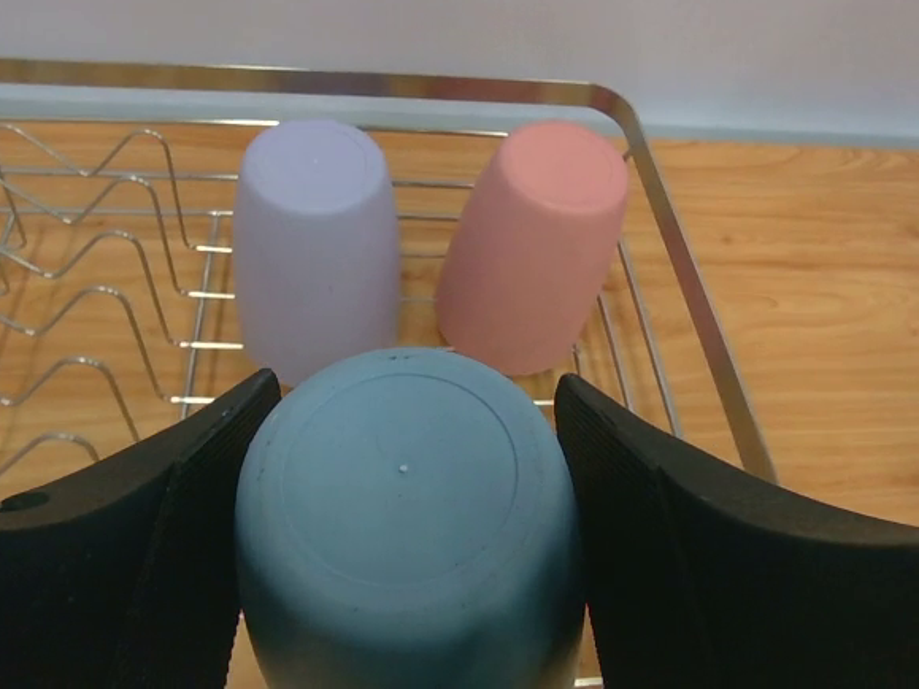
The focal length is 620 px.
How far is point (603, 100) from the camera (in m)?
0.304
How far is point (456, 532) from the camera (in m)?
0.092
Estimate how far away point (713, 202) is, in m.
0.428
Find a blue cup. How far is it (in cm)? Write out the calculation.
Location: (408, 542)
Edge pixels: (235, 518), (576, 518)
Apparent size = 576 - 235 = 341 px
Physical size: about 5.4 cm
Distance = focal length * physical size / apparent size = 620 * 5.4 / 341 = 9.8 cm
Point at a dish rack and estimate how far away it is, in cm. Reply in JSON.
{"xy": [137, 216], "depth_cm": 37.3}
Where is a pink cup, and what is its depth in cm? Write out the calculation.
Location: (532, 248)
Edge pixels: (462, 215), (605, 276)
Apparent size = sqrt((605 - 462)^2 + (276 - 215)^2) = 155 px
Physical size: about 6.5 cm
Distance = focal length * physical size / apparent size = 620 * 6.5 / 155 = 26.0 cm
